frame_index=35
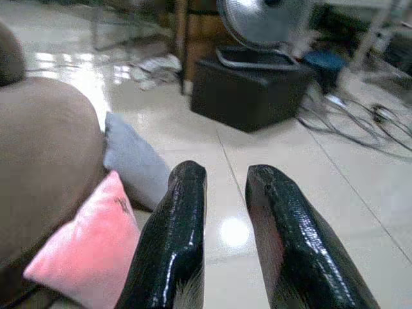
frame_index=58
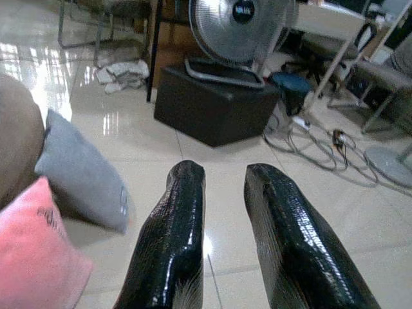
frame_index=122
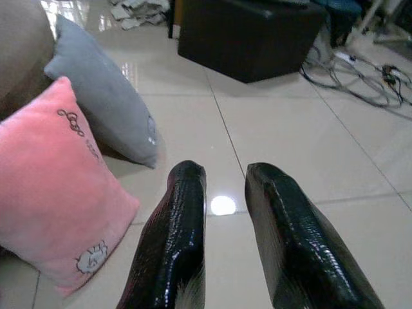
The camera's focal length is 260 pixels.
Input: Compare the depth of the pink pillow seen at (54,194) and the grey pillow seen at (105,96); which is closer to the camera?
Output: the pink pillow
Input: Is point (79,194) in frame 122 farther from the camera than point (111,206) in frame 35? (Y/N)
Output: N
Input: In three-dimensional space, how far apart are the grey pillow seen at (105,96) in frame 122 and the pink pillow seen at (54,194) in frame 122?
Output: around 259 millimetres
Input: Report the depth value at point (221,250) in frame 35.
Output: around 861 millimetres
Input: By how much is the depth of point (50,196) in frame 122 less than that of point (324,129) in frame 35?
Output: 954 millimetres
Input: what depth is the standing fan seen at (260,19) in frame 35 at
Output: around 1067 millimetres
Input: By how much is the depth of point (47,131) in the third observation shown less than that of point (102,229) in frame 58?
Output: 437 millimetres
